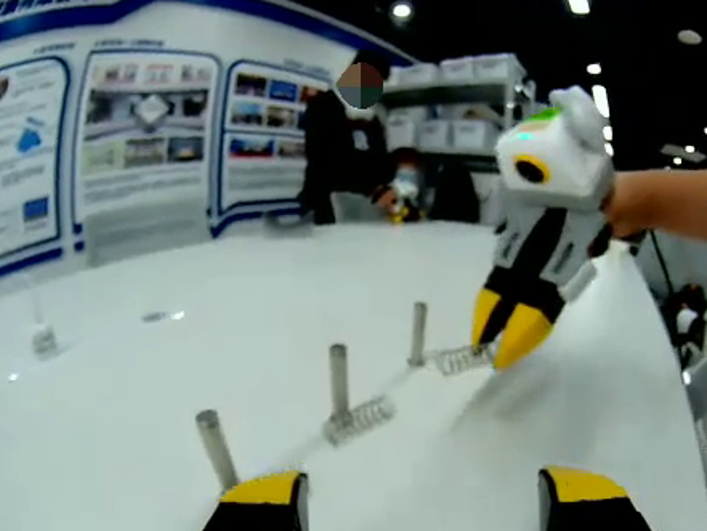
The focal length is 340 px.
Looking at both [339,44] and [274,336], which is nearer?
[274,336]

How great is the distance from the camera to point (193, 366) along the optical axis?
290mm

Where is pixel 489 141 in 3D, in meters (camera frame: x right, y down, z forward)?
(0.972, -0.960, 2.297)

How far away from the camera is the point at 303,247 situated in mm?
879

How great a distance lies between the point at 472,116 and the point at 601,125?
3799 millimetres

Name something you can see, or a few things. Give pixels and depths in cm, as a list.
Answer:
- pins (337, 379): 20.8 cm

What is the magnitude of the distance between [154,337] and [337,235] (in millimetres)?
816

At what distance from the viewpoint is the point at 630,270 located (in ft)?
2.632

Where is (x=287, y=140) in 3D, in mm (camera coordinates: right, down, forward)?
(-530, -965, 2480)

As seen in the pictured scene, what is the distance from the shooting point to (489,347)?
220 millimetres

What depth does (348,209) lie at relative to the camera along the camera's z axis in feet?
5.017

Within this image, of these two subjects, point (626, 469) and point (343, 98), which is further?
point (343, 98)

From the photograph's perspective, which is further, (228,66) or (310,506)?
(228,66)

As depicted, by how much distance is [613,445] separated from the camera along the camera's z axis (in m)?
0.162

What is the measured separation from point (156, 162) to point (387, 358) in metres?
2.090

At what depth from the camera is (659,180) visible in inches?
7.94

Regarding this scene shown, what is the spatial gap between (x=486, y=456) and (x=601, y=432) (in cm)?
9.9

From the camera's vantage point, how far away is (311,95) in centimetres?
254.3
